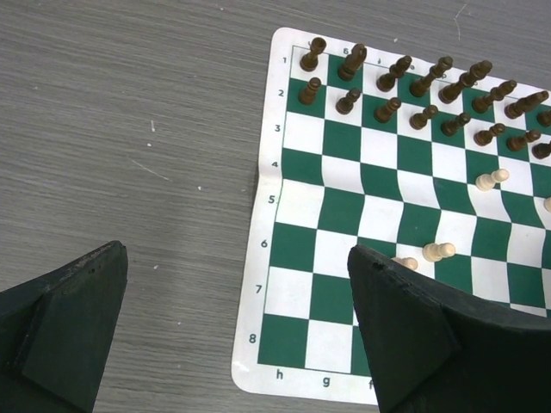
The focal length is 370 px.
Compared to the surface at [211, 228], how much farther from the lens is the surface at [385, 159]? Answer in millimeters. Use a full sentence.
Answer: Compared with the surface at [211, 228], the surface at [385, 159] is farther from the lens by 60 millimeters.
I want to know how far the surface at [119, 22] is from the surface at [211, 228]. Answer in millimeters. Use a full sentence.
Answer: From the surface at [119, 22] to the surface at [211, 228] it is 208 millimeters.
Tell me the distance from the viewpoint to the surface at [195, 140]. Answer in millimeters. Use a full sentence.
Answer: Seen from the camera, the surface at [195, 140] lies at a depth of 314 millimeters.
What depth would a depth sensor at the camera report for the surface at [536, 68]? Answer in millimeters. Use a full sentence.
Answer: Measured from the camera, the surface at [536, 68] is 444 millimeters away.
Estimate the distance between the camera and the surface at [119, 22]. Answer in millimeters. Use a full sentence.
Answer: From the viewpoint of this photo, the surface at [119, 22] is 326 millimeters away.
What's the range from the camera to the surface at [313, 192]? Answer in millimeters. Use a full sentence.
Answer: The surface at [313, 192] has a depth from the camera of 315 millimeters.
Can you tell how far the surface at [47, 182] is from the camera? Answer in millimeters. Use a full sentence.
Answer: The surface at [47, 182] has a depth from the camera of 273 millimeters.
